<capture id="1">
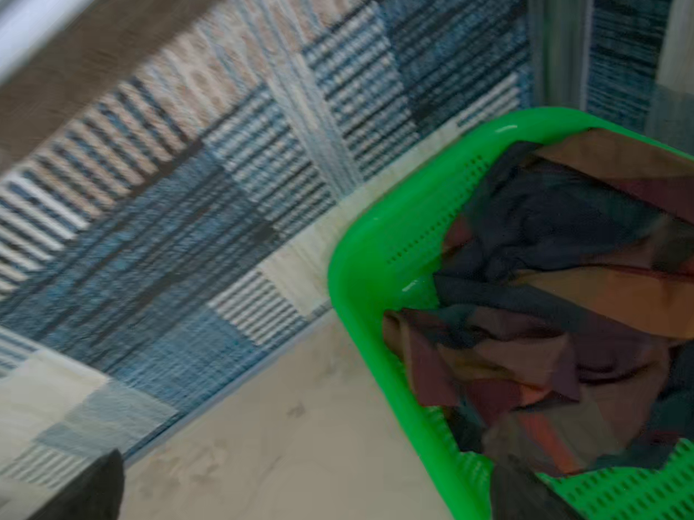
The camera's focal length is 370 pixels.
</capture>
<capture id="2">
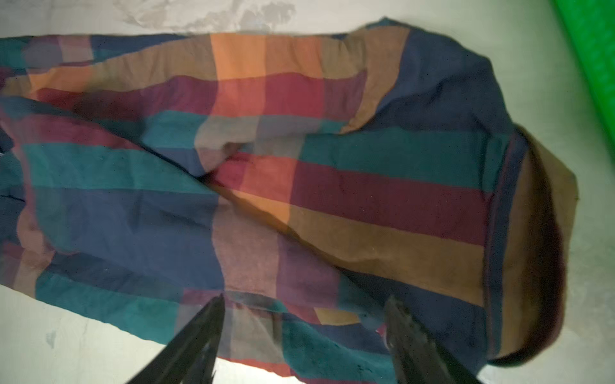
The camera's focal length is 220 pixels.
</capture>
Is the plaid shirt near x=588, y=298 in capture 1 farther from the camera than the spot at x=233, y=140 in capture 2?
yes
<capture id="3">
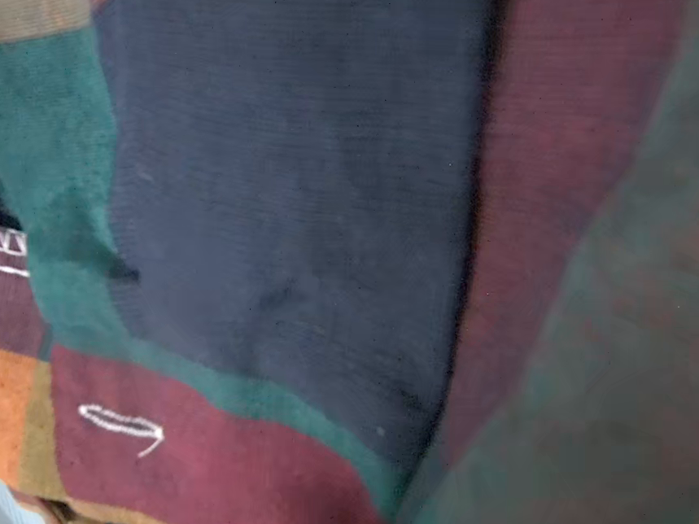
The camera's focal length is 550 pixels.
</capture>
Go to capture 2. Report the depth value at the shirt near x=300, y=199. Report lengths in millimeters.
172
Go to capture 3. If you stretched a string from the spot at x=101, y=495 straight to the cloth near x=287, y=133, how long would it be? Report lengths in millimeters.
97
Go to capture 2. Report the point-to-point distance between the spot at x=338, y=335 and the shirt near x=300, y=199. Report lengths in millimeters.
94
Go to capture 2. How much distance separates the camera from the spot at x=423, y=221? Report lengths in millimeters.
150
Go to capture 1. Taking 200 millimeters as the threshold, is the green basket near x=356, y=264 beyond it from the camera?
yes
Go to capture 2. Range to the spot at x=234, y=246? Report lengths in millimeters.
165
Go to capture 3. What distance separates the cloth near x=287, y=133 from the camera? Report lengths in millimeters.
60
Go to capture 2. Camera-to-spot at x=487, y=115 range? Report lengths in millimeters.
143
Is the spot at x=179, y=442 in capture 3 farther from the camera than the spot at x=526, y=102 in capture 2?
no
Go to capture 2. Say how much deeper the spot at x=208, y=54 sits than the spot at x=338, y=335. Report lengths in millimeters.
47
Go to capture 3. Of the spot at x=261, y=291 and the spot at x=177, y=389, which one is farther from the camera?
spot at x=177, y=389
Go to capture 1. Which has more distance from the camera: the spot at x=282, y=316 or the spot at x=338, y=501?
spot at x=282, y=316
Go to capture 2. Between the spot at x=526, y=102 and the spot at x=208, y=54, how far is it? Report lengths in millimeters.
258
